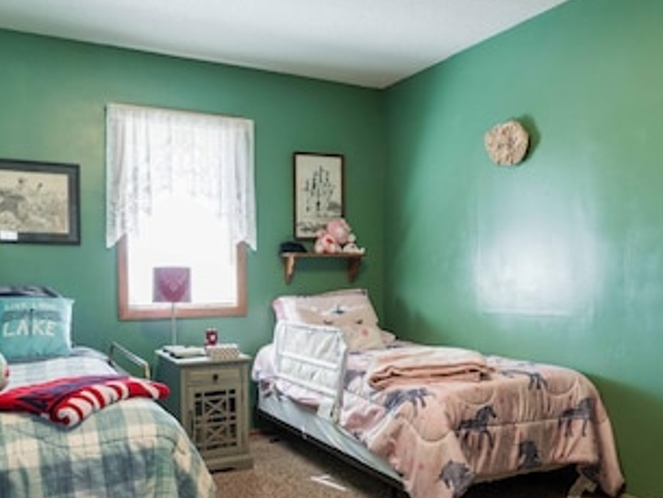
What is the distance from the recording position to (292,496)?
2883 mm

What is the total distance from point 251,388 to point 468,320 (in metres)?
1.51

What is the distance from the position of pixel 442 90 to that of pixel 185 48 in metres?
1.64

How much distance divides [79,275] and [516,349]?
2606 millimetres

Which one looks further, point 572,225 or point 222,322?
point 222,322

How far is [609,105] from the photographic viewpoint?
9.63ft

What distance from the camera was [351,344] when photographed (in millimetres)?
3626

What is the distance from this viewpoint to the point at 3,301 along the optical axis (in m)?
3.21

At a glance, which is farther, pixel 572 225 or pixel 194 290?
pixel 194 290

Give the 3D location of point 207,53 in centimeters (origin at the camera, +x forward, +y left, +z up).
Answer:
(398, 77, 121)

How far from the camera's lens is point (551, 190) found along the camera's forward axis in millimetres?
3221

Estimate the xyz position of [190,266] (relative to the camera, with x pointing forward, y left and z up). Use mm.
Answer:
(4015, 910, -126)

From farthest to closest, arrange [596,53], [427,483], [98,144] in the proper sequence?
1. [98,144]
2. [596,53]
3. [427,483]

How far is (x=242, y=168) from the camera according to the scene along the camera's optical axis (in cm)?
415

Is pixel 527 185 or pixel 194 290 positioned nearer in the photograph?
pixel 527 185

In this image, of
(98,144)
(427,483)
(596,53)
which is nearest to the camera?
(427,483)

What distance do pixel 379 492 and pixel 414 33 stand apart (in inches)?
100

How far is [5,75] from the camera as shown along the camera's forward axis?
361 centimetres

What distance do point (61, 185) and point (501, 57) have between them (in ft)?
8.77

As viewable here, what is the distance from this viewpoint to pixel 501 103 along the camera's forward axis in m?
3.58

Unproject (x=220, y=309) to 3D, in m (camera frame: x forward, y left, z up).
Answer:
(4.07, 0.73, -0.42)

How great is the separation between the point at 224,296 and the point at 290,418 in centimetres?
99

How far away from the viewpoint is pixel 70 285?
12.1 feet
